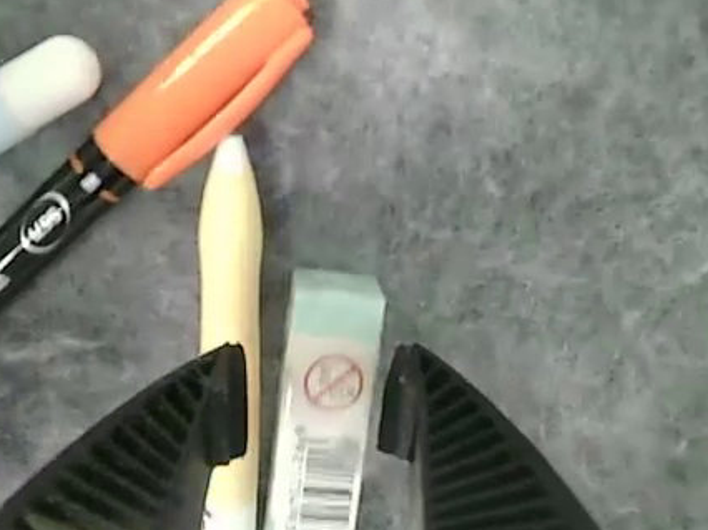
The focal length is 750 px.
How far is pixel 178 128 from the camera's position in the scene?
0.120 m

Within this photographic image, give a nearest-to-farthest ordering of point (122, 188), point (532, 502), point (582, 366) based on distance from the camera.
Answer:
point (532, 502), point (122, 188), point (582, 366)

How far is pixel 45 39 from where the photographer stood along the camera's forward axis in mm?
125

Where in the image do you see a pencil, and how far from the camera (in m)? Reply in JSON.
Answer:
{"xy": [230, 248], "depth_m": 0.126}

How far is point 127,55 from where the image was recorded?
4.99 inches

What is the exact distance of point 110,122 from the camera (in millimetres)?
120

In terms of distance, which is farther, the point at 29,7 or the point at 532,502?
the point at 29,7

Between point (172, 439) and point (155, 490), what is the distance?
11mm

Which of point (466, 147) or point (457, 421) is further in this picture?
point (466, 147)

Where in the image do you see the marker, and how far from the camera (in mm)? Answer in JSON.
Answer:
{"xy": [190, 83], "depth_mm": 118}

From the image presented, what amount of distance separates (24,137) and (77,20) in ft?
0.072

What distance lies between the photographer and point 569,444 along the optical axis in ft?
0.484

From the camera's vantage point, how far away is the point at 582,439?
0.484 ft

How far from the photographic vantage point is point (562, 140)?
134mm

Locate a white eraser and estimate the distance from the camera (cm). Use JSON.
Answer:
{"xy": [328, 489], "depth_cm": 13.1}

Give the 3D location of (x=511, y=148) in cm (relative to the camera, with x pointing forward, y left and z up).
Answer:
(13.4, -2.8, 2.1)

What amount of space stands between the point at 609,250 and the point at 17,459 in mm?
118

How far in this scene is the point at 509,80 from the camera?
131 mm

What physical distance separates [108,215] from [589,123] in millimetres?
87

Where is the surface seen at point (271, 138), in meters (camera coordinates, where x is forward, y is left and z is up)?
(0.131, 0.015, 0.022)
